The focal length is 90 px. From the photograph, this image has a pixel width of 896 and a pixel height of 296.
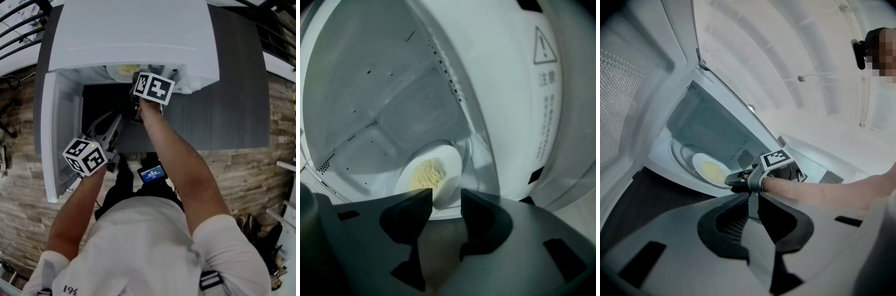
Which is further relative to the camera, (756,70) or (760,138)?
(756,70)

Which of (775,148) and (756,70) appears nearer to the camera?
(775,148)

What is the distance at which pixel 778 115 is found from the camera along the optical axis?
4447mm

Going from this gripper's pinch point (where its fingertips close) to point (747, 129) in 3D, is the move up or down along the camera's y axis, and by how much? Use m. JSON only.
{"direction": "up", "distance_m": 0.100}

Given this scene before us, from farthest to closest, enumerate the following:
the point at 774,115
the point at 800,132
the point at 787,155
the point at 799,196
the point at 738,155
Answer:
the point at 774,115, the point at 800,132, the point at 738,155, the point at 787,155, the point at 799,196

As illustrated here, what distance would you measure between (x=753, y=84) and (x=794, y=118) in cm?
281.1

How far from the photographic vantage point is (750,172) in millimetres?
212

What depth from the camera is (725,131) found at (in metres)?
0.434

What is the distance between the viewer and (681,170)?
18.8 centimetres

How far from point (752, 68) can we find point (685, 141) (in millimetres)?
4689

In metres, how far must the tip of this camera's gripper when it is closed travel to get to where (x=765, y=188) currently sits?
0.062

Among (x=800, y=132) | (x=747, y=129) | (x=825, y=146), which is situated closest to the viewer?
(x=747, y=129)

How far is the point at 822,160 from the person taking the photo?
3250 millimetres

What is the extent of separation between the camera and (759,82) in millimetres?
3807

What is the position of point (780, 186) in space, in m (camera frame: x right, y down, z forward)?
(0.060, 0.074, 0.150)

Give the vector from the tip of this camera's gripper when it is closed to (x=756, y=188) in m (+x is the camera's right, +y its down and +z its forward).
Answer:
(-0.002, 0.020, 0.046)

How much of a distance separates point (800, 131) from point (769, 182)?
3.584m

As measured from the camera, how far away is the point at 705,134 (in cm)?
40.3

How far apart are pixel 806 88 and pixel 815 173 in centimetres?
380.5

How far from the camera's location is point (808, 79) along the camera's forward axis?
6.709ft

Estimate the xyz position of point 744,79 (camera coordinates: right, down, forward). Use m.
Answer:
(-0.238, -3.841, 4.179)

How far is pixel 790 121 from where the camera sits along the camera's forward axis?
3.638 metres

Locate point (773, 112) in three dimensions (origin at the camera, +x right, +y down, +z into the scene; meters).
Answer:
(1.500, -2.128, 4.867)

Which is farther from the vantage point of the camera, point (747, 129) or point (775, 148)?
point (775, 148)

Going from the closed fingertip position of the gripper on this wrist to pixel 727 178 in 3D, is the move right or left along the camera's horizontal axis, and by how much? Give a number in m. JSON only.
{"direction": "left", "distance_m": 0.073}

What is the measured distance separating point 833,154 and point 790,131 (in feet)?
6.218

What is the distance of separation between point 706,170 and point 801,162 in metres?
5.133
